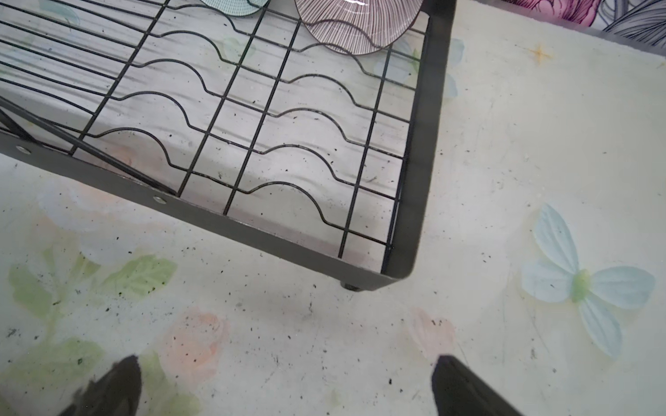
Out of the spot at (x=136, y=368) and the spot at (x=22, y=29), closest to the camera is the spot at (x=136, y=368).
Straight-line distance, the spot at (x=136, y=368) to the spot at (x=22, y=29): 13.8 in.
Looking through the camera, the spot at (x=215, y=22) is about 10.6 in away.
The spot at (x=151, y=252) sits 8.4 in from the camera.
